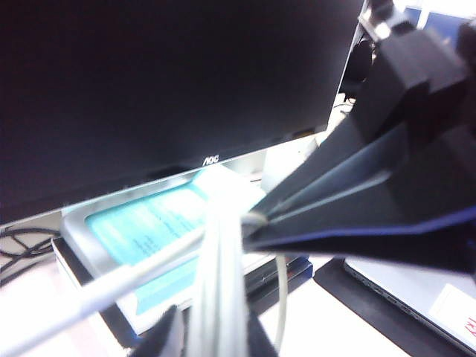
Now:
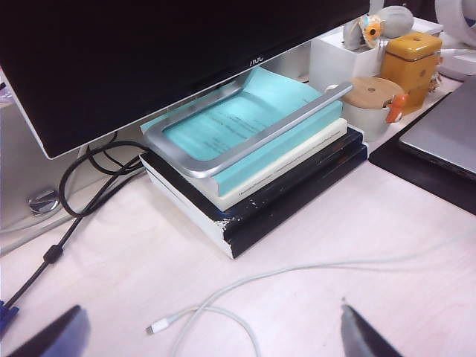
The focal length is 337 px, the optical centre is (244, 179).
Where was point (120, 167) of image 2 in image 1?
[23, 250]
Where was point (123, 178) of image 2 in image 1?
[23, 264]
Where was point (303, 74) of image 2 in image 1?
[257, 171]
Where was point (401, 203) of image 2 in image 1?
[345, 339]
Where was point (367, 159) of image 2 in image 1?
[311, 277]
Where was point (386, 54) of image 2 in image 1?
hidden
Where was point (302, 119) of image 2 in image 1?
hidden
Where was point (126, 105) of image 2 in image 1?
[37, 194]
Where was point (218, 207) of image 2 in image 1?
[133, 328]
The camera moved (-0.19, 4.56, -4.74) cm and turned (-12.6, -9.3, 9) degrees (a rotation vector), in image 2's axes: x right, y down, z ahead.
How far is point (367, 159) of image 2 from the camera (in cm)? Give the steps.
Same point in image 1: (311, 277)
Lens distortion: small
Without the rotation = (311, 277) rotated by (12.6, 9.3, -9) degrees = (376, 187)
Parallax in y = 187 − 159 = 28 px
Pixels from centre = 187 − 179 = 8 px
Depth = (focal length × move down − pixels from centre × move ahead) ÷ parallax = (337 × 4.56 − 8 × (-4.74)) ÷ 28 = (1536.72 − (-37.92)) ÷ 28 = 1574.64 ÷ 28 = 56.2 cm
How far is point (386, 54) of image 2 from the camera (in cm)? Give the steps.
Same point in image 1: hidden, so can't triangulate
Depth by eye ≈ 60.6 cm
